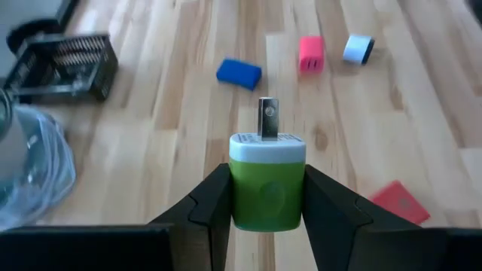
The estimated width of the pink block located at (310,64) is 32 millimeters.
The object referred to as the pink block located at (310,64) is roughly 49 millimeters long.
